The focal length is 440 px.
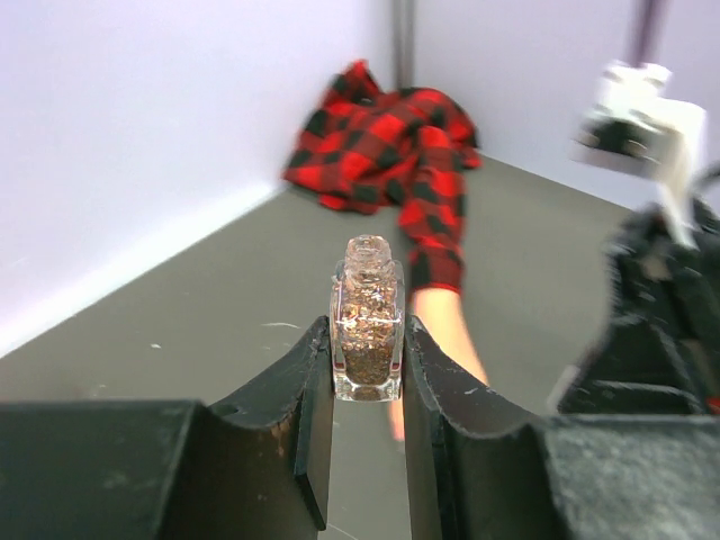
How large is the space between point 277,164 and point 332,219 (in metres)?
0.15

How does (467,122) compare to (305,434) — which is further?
(467,122)

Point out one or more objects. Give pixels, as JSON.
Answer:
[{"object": "square glass glitter bottle", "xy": [368, 287]}]

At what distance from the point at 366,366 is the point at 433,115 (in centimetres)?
59.8

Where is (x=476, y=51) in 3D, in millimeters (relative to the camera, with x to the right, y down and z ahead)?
(166, -330, 655)

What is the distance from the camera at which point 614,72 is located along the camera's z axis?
16.9cm

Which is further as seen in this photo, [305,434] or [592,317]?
[592,317]

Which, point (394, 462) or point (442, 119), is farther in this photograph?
point (442, 119)

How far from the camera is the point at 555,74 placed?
58.8 cm

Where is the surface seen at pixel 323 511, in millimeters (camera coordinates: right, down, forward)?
(-10, 58, 105)

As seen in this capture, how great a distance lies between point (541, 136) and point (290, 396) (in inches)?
26.15

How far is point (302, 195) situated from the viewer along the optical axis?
657mm

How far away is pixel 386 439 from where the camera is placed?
1.257 ft

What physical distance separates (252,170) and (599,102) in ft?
1.78

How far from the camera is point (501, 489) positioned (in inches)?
1.64

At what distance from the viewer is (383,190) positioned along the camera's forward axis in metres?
0.61

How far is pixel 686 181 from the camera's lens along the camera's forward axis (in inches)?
6.85

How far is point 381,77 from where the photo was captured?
2.495ft
